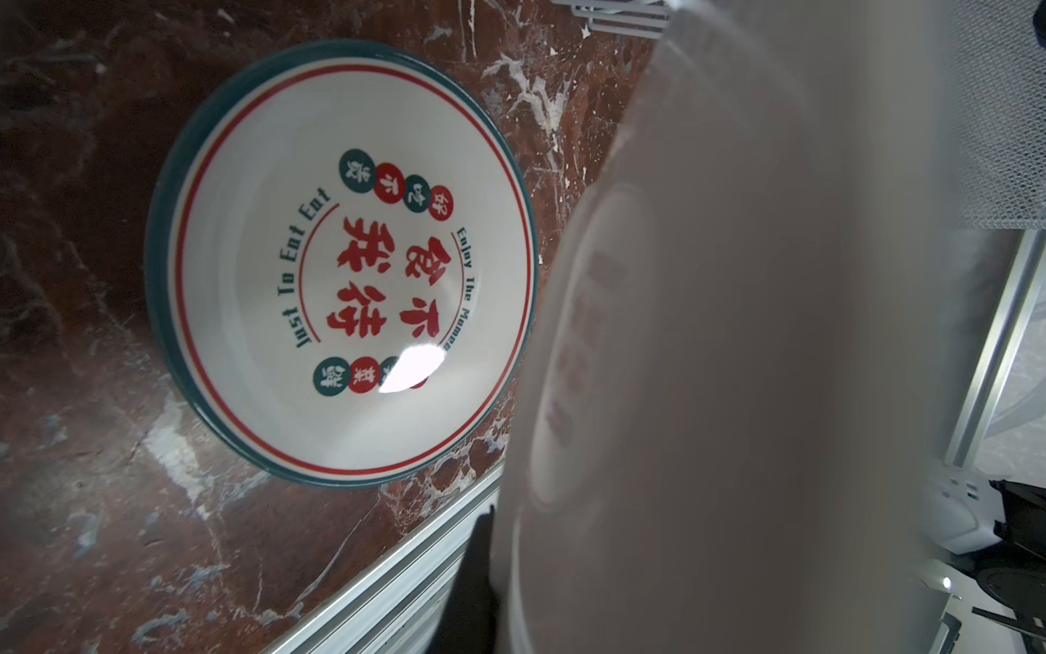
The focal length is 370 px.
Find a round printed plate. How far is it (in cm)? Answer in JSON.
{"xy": [343, 243], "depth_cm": 17.7}
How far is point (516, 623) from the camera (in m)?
0.062
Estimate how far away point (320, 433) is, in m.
0.177
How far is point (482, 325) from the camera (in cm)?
25.1
